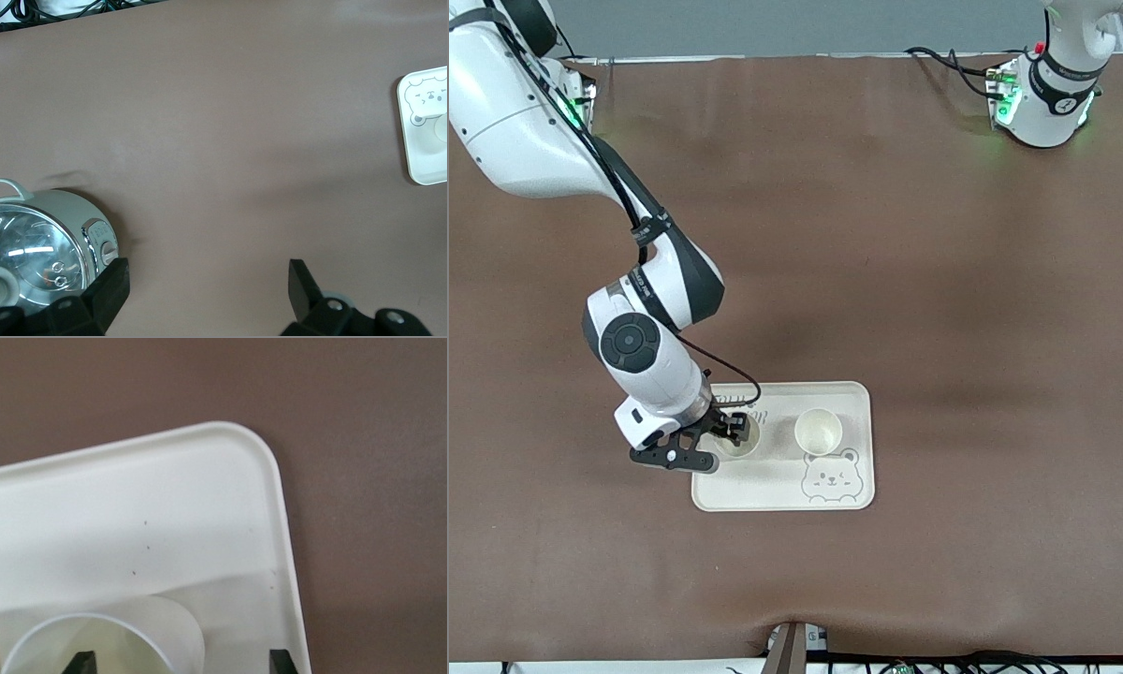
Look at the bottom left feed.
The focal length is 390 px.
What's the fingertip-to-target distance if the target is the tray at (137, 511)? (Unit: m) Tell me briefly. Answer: The Euclidean distance from the gripper fingertips to the tray at (137, 511) is 0.096 m.
